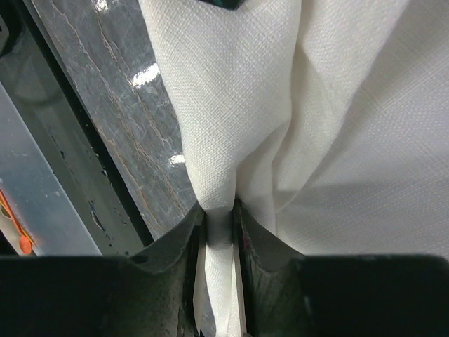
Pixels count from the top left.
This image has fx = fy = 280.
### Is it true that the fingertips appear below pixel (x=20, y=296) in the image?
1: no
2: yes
1: no

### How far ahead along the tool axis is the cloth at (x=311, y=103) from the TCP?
7 millimeters

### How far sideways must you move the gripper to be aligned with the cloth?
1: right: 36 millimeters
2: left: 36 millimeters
1: right: 36 millimeters

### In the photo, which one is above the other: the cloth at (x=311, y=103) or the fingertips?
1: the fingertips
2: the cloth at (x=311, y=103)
2: the cloth at (x=311, y=103)

